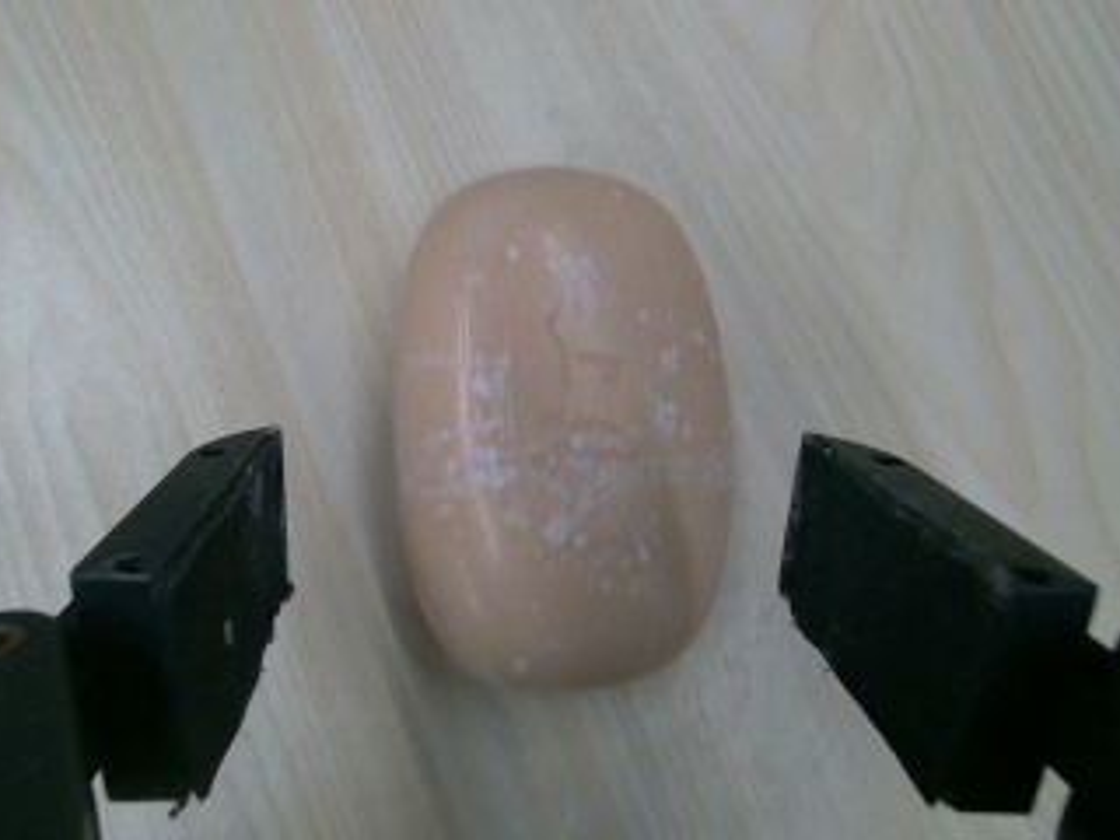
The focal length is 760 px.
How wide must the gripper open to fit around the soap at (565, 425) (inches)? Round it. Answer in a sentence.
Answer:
The breadth of the soap at (565, 425) is about 2in.
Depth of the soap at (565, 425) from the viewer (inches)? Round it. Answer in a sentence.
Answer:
The image puts the soap at (565, 425) at a depth of 5in.
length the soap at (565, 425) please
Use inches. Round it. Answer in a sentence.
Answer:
The true length of the soap at (565, 425), not its pixel size, is 4in.
